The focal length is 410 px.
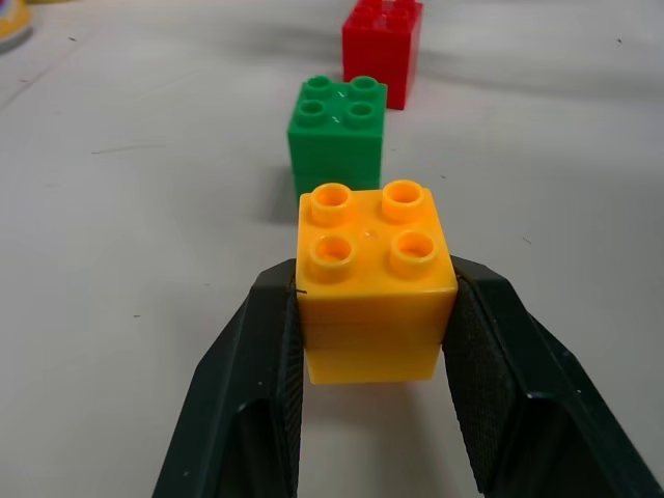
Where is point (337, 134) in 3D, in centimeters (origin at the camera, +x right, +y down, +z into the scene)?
(0.2, -3.7, 13.1)

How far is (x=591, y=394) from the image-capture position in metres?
0.060

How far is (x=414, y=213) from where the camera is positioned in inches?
3.60

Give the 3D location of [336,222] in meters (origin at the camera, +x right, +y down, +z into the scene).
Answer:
(0.001, -0.006, 0.093)

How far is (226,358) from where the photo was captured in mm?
67

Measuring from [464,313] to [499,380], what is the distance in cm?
1.7

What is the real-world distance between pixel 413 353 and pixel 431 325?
12 millimetres

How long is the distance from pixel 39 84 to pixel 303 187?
193 millimetres

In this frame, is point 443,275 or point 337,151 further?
point 337,151

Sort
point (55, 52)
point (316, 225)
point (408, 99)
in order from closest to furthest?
point (316, 225) → point (408, 99) → point (55, 52)

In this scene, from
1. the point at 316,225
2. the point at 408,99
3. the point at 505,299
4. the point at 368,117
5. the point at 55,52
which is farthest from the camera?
the point at 55,52

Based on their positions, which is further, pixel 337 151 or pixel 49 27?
pixel 49 27

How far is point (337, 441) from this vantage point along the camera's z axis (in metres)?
0.096

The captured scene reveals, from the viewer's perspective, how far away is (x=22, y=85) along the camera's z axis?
23.2cm

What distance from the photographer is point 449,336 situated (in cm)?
8.8

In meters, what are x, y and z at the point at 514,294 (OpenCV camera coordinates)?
(0.033, 0.008, 0.074)

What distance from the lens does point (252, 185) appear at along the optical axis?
16.7 cm

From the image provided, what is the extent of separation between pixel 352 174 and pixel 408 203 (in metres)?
0.054

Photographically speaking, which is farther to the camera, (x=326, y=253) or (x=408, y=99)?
(x=408, y=99)

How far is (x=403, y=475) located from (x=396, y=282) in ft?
0.154

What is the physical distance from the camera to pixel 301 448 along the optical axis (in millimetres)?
96

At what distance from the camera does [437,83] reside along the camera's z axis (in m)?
0.209
